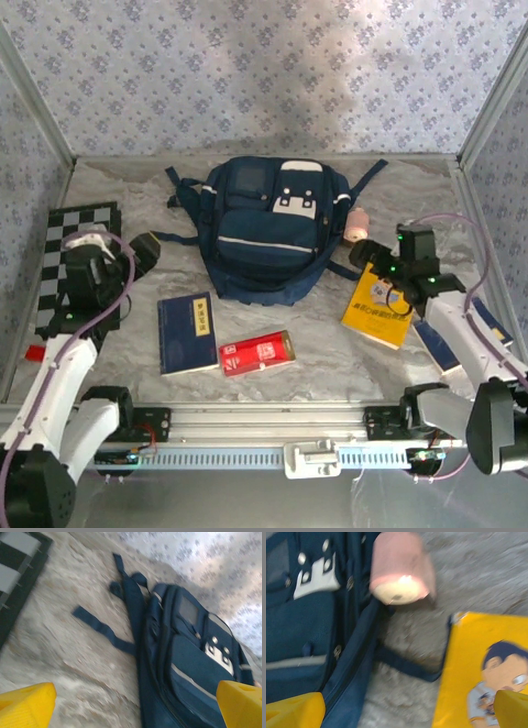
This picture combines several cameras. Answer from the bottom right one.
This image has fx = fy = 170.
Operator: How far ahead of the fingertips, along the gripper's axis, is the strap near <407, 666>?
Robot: Looking down the gripper's axis, the fingertips are behind the strap near <407, 666> by 4.6 inches.
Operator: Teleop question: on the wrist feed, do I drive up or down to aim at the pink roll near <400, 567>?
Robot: For the fingers to point right at the pink roll near <400, 567>, the wrist-cam view says move up.
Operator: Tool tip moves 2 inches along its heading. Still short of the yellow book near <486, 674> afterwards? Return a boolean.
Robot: true
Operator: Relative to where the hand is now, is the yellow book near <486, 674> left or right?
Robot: From the hand's current position, the yellow book near <486, 674> is to the right.
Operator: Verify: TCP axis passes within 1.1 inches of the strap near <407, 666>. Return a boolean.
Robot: false
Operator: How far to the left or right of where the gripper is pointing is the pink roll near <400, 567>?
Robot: The arm's lateral step to align the jaws with the pink roll near <400, 567> is 0.3 inches left.
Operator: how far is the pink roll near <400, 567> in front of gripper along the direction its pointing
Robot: In the gripper's forward direction, the gap from the tips to the pink roll near <400, 567> measures 4.1 inches.
